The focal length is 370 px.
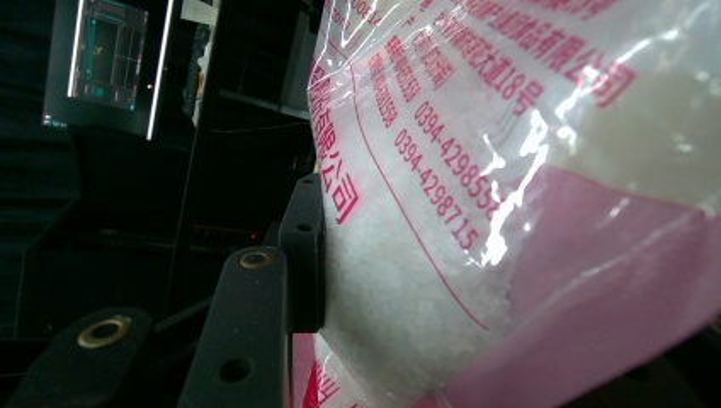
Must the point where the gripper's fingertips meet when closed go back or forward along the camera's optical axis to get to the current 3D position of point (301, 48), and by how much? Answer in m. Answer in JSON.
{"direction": "forward", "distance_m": 1.498}

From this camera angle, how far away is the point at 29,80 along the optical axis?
1892mm

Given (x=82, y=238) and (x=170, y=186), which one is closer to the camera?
(x=82, y=238)

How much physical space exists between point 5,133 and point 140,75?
0.983m

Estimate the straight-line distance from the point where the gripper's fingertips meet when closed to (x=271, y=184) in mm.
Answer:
1771

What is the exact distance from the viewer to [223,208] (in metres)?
1.794

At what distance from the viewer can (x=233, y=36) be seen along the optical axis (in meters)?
1.828

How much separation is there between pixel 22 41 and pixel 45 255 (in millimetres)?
1194

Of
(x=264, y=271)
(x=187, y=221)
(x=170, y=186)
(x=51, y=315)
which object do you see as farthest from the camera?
(x=170, y=186)

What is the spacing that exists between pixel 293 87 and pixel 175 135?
0.594 metres

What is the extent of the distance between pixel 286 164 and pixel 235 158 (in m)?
0.241

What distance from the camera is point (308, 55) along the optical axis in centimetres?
162.3

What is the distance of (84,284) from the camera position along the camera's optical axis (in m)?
1.494

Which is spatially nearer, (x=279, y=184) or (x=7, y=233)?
(x=279, y=184)

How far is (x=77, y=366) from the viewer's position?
5.0 cm

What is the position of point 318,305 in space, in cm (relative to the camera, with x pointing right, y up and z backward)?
(-1.0, -2.3, -8.5)

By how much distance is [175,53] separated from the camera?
62.39 inches

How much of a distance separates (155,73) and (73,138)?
0.473m

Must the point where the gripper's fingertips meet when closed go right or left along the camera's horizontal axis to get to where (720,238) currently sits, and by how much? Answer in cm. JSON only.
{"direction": "right", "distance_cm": 3.5}

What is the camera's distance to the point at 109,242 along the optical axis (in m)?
1.680

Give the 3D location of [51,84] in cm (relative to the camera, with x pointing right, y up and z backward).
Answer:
(-127.9, 49.9, -151.7)

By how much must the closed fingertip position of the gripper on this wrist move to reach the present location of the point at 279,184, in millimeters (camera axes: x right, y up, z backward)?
(-410, 101, -1719)

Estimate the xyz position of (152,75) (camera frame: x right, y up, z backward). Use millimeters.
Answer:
(-900, 557, -1584)

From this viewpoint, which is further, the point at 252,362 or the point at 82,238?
the point at 82,238

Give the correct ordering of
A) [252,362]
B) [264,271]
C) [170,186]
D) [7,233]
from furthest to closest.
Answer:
[7,233] > [170,186] > [264,271] > [252,362]

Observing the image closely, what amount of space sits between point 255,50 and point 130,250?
44.28 inches

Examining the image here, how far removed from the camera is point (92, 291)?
4.951 feet
